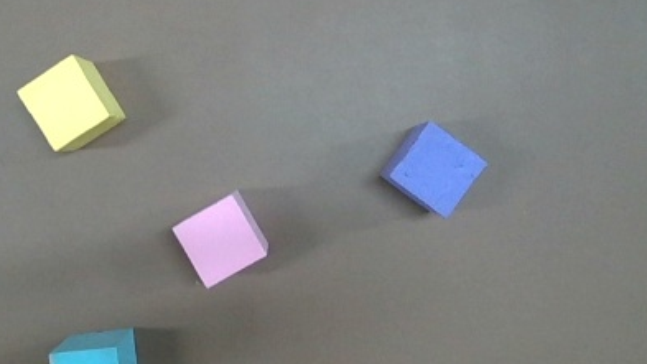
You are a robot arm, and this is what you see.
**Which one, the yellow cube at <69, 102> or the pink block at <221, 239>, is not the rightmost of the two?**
the yellow cube

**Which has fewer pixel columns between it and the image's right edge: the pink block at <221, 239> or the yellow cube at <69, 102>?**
the pink block

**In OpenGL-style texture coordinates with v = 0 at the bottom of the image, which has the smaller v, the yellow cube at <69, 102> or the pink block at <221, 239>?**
the pink block

